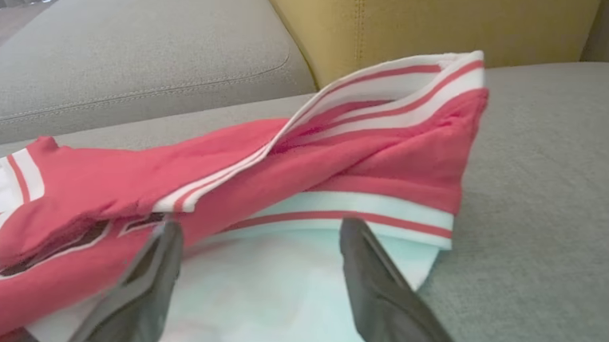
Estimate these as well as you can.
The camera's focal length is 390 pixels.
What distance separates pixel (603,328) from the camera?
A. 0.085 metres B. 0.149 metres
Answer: B
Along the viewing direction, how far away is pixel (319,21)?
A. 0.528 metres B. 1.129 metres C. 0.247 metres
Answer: A
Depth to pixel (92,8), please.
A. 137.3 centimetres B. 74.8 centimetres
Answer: B
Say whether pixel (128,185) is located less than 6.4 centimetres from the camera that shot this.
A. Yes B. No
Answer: B
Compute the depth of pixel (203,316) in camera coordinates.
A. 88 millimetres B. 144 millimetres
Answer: B
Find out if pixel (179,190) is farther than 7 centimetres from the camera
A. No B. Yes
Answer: B
